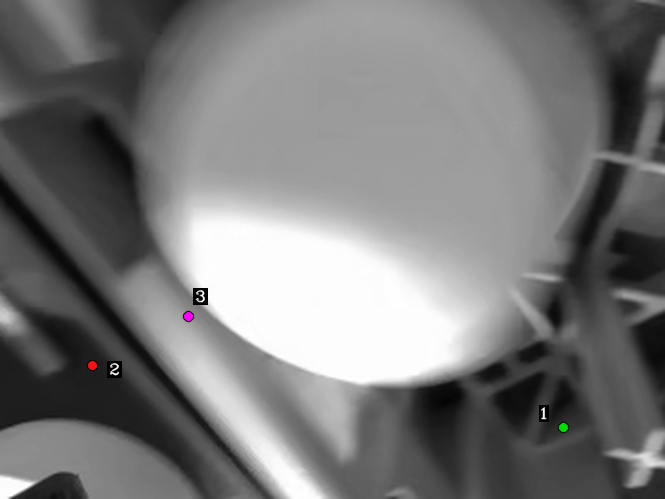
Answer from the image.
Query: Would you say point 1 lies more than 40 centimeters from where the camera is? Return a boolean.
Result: false
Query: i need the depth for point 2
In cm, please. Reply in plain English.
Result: Its depth is about 24 centimeters.
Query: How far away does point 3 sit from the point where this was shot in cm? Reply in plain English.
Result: It's about 11 centimeters away.
